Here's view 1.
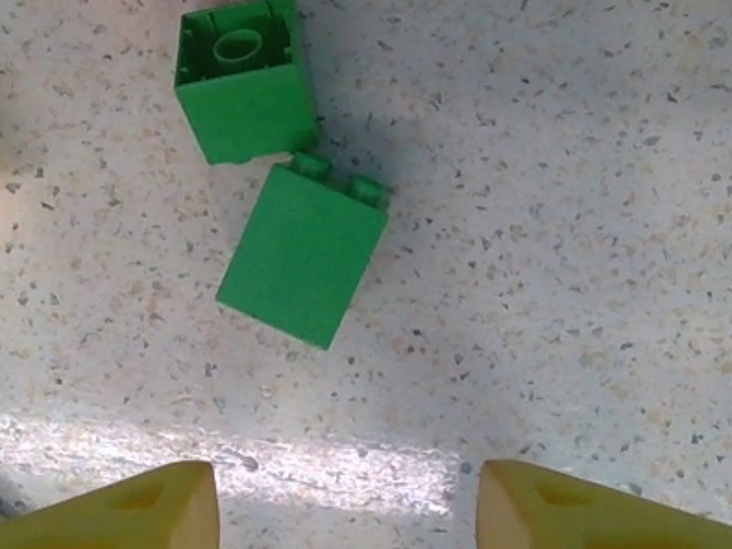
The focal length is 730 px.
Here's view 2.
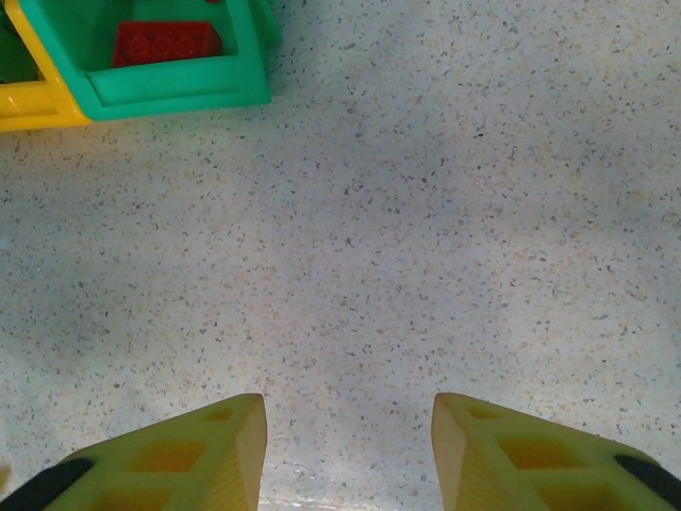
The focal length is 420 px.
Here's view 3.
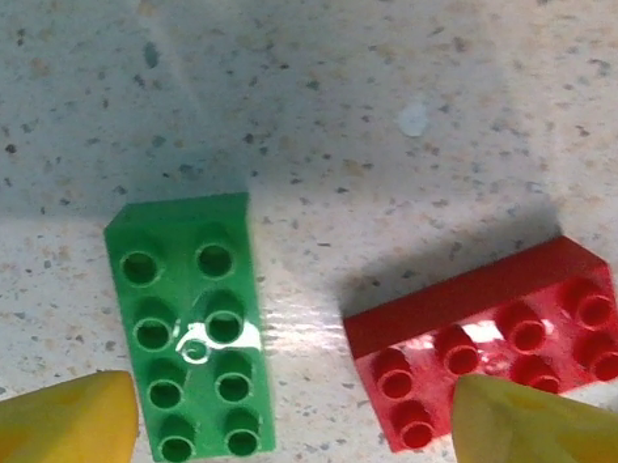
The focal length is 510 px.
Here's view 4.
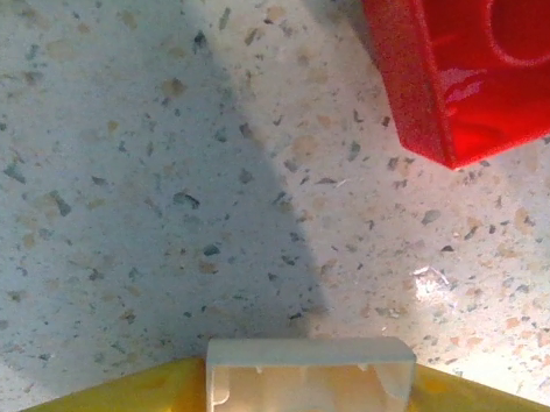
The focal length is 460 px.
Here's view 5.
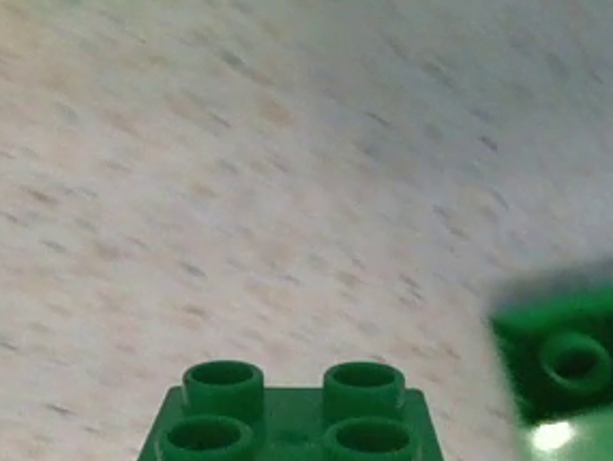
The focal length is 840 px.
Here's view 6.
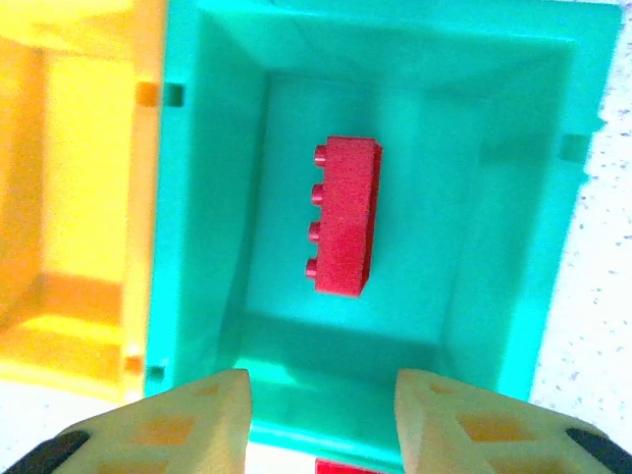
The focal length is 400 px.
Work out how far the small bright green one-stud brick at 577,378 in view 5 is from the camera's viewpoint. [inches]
The depth is 7.1 inches.
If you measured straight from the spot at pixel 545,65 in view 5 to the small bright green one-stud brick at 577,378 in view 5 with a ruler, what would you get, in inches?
About 2.9 inches.
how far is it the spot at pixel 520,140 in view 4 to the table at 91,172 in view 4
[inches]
Around 2.7 inches, point to point.
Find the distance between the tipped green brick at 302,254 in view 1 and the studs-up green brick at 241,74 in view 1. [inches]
I'd say 1.8 inches.
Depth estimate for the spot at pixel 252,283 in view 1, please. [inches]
About 7.2 inches.
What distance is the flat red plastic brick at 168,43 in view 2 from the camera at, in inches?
Depth: 10.4 inches.
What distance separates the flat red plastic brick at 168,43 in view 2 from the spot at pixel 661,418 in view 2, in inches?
~14.3 inches
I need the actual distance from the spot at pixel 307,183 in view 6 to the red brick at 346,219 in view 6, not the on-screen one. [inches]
They're about 1.6 inches apart.
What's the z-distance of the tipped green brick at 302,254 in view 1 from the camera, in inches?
That's 7.1 inches.
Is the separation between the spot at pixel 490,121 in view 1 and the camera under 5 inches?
no
